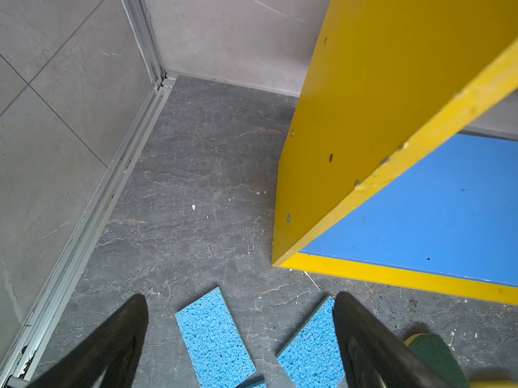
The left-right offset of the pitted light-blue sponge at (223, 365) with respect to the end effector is 25 mm left.
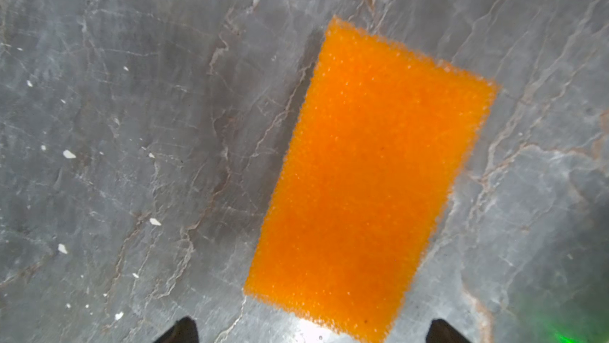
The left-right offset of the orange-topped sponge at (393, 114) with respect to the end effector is 29 mm right.
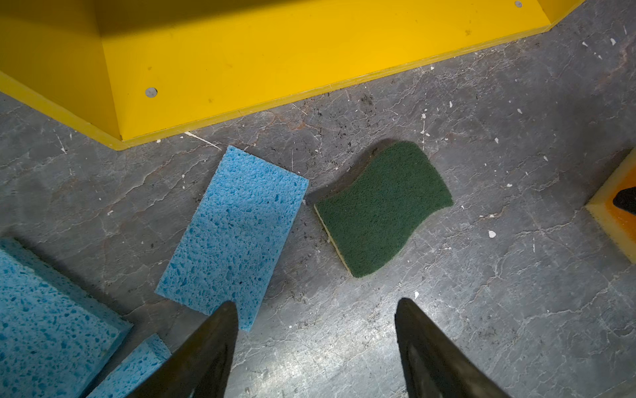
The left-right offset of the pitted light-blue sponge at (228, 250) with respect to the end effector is 70 mm left.
